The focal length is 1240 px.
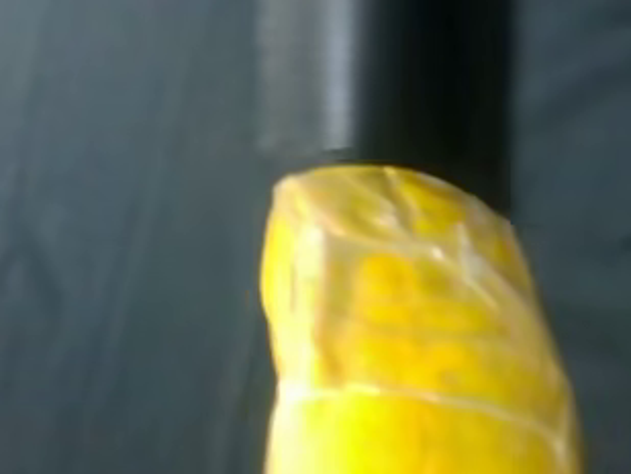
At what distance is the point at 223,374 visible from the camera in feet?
1.329

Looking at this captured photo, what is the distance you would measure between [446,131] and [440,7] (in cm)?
3.4

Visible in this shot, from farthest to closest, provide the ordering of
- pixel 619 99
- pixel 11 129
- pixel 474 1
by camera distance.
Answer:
pixel 11 129 > pixel 474 1 > pixel 619 99

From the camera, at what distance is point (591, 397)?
11.56 inches

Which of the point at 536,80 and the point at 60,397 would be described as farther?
the point at 60,397

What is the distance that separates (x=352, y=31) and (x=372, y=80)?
15 millimetres

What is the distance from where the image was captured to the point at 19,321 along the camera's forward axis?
51.1 cm

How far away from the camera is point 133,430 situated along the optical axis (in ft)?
1.440

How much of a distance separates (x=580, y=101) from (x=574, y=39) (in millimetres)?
16

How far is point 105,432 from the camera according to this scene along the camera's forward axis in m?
0.452

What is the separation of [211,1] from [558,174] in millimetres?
174

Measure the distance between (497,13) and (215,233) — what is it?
5.23 inches

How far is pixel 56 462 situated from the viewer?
0.475m

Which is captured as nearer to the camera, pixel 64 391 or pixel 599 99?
pixel 599 99

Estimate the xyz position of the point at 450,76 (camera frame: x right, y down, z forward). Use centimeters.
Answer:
(3.6, -4.3, 33.4)

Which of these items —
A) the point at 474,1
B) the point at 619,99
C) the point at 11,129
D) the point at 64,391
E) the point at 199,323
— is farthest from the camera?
the point at 11,129

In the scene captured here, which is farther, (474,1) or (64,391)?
(64,391)

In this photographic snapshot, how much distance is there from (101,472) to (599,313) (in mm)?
223

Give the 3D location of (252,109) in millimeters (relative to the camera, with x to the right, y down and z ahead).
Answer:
(-21, -42, 413)

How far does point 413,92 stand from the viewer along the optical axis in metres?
0.324

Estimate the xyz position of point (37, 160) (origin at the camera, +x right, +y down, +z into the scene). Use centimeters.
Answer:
(-11.3, -3.1, 51.7)

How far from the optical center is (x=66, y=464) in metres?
0.468

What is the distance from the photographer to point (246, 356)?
1.306 feet
